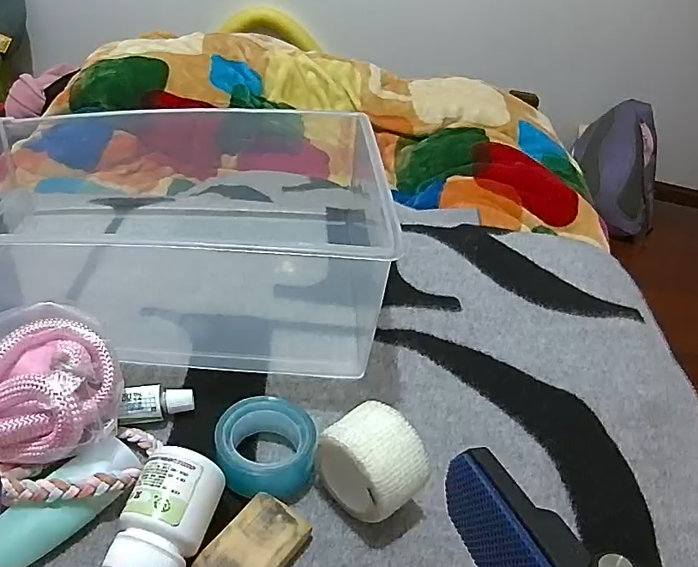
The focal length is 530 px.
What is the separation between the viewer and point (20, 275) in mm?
195

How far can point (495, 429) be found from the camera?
0.224 meters

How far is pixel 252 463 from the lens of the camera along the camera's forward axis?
0.591 ft

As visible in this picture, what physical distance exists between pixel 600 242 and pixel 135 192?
558mm

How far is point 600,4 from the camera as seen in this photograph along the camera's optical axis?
1482mm

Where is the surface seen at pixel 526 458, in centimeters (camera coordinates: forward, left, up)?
(21.1, -8.0, -7.2)

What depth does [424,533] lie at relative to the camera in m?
0.181

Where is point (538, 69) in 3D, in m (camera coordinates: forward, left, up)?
(1.649, -0.686, 0.720)

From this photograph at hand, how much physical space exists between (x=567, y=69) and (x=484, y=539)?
1.889 metres

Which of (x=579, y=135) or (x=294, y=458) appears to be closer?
(x=294, y=458)

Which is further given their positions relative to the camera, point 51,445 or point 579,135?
point 579,135

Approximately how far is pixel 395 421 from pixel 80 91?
768 millimetres

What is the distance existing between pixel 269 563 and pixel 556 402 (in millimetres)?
153

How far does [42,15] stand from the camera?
148.0 centimetres

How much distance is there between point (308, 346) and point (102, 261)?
0.307 ft

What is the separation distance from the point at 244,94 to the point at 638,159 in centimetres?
131.1

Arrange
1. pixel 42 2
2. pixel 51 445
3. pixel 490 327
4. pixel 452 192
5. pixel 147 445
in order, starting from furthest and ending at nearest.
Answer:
1. pixel 42 2
2. pixel 452 192
3. pixel 490 327
4. pixel 147 445
5. pixel 51 445

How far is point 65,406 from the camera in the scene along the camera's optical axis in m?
0.168

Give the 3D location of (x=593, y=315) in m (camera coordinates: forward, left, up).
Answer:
(0.293, -0.148, -0.017)

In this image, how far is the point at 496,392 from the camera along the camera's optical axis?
24.2 centimetres

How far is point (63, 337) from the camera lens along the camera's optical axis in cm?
19.3

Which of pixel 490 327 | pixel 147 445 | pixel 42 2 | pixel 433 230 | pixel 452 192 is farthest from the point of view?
pixel 42 2
